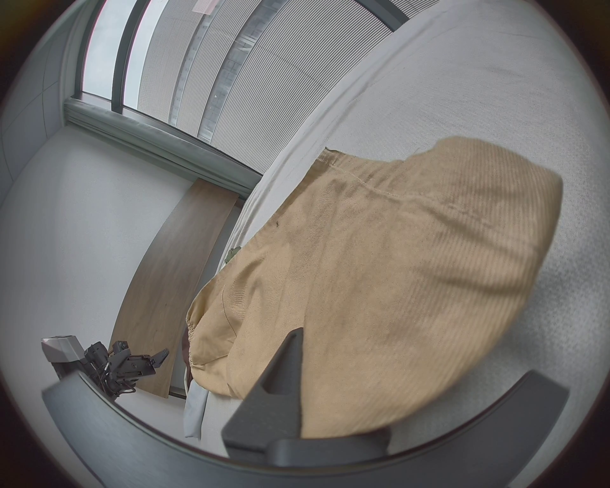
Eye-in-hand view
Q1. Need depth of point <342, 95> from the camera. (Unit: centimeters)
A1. 32.5

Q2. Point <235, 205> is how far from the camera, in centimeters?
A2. 128.1

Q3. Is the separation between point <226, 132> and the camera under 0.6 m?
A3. no

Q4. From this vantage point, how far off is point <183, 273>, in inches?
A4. 33.5

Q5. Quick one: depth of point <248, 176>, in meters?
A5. 1.170

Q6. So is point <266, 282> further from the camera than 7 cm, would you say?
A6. yes

